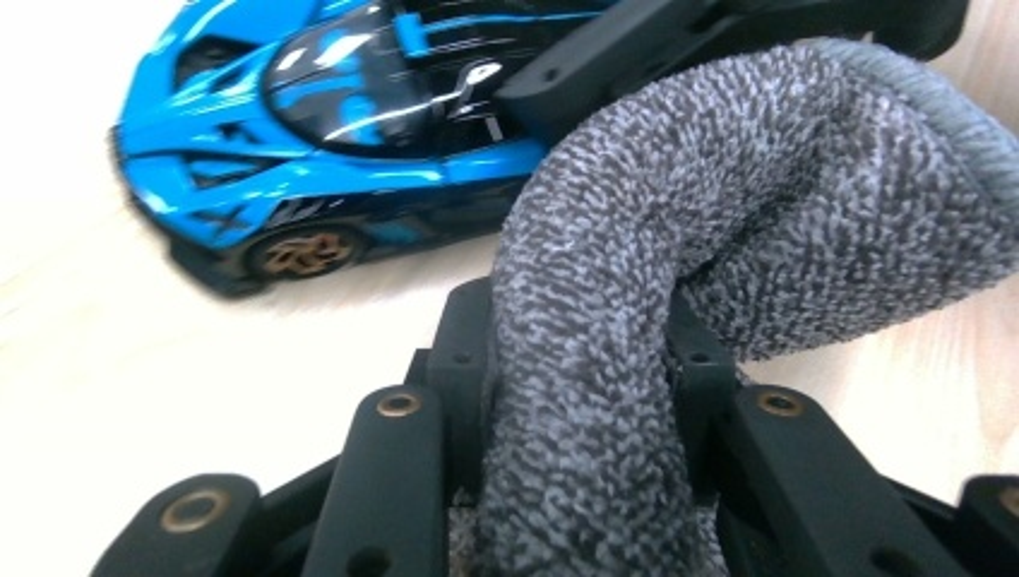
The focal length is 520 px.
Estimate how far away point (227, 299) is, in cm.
11.4
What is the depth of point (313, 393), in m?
0.11
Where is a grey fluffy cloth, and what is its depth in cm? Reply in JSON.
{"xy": [746, 205], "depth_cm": 8.1}
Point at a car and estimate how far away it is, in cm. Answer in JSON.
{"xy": [337, 133], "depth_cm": 10.7}
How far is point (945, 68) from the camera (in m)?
0.20
